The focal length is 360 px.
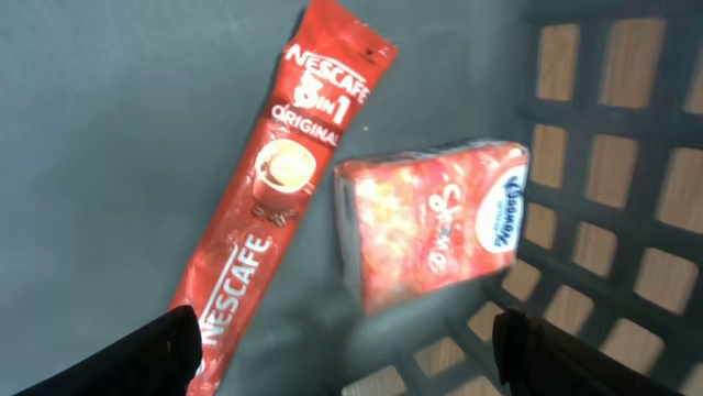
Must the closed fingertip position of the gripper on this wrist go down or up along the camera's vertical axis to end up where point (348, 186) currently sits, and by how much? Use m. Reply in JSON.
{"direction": "up", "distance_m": 0.038}

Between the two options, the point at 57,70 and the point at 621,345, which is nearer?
the point at 57,70

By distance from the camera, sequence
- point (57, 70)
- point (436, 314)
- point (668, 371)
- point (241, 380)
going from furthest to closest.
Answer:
point (436, 314) → point (241, 380) → point (668, 371) → point (57, 70)

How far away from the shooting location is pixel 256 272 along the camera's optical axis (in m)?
0.12

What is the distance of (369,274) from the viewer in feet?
0.42

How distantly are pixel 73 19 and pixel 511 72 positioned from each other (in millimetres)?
144

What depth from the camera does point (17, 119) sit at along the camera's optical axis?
3.76 inches

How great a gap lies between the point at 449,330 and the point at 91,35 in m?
0.17

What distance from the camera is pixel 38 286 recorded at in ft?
0.36

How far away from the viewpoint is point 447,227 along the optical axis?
13.3 centimetres

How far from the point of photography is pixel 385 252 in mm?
127

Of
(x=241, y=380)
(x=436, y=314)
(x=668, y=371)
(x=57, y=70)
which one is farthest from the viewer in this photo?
(x=436, y=314)

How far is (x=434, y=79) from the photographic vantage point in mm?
137

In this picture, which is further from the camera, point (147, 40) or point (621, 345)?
point (621, 345)

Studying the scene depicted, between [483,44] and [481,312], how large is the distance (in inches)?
4.70

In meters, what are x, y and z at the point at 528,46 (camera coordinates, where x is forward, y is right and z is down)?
(0.134, 0.066, -0.057)

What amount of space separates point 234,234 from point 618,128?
0.436 feet

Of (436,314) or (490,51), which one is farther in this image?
(436,314)

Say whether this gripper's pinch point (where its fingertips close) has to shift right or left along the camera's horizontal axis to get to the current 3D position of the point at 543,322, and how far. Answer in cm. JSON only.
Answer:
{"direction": "right", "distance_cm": 4.4}

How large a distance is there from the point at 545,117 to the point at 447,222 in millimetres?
57

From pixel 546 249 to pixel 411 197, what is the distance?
7.3 cm

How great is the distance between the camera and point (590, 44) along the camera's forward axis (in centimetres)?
11.8

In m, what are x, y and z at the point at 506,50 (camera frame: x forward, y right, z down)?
(0.137, 0.059, -0.057)

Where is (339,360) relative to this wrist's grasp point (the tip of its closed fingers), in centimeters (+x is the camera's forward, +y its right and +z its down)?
(6.5, -0.5, 3.9)

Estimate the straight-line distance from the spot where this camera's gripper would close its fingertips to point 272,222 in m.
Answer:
0.04

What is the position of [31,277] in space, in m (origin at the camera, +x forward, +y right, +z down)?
(0.109, -0.099, 0.024)

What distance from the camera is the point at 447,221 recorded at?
0.435 feet
